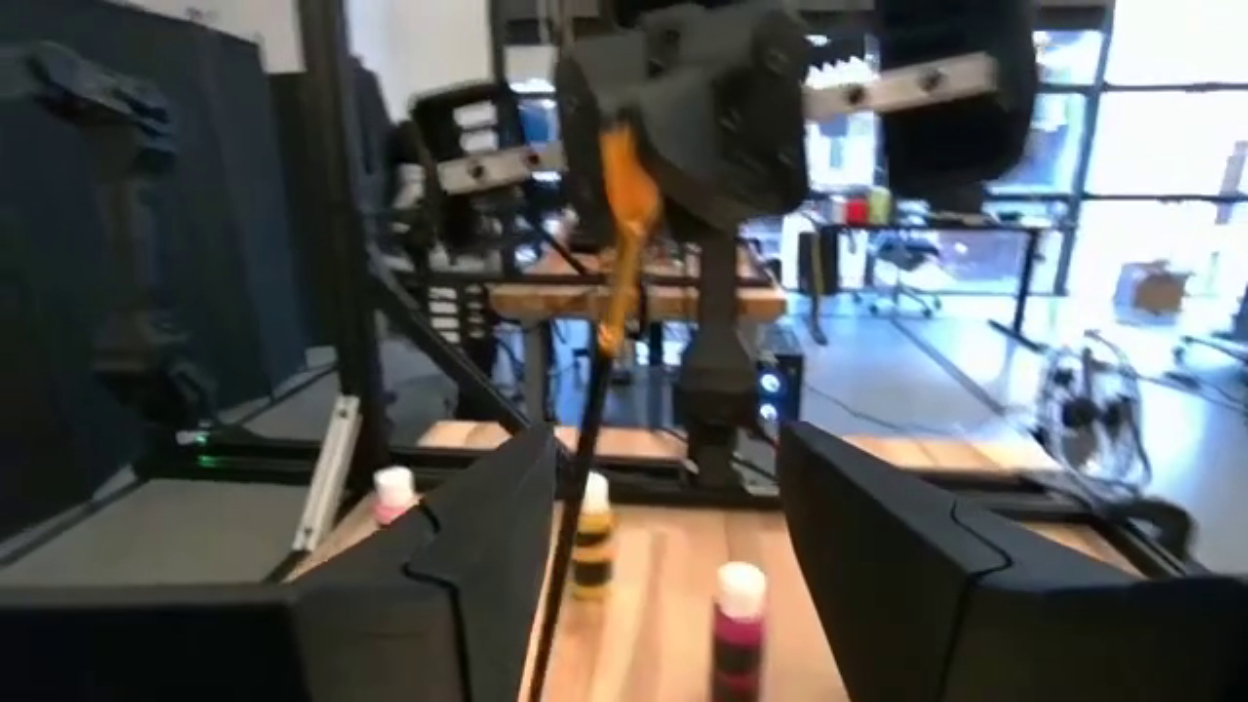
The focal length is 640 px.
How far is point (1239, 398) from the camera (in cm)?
306.9
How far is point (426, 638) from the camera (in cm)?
5.1
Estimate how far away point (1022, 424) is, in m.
2.763
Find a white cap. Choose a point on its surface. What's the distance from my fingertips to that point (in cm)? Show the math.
Where the fingertips would meet: pixel (681, 452), depth ≈ 10.9 cm
White cap: pixel (743, 582), depth ≈ 37.4 cm
Forward = object depth − fingertip depth = 37.4 − 10.9 = 26.5 cm
Right of the fingertips ≈ 6.3 cm
Down from the fingertips ≈ 12.2 cm
Total distance = √(forward² + right² + down²) = √(26.5² + 6.3² + 12.2²) = 29.8 cm
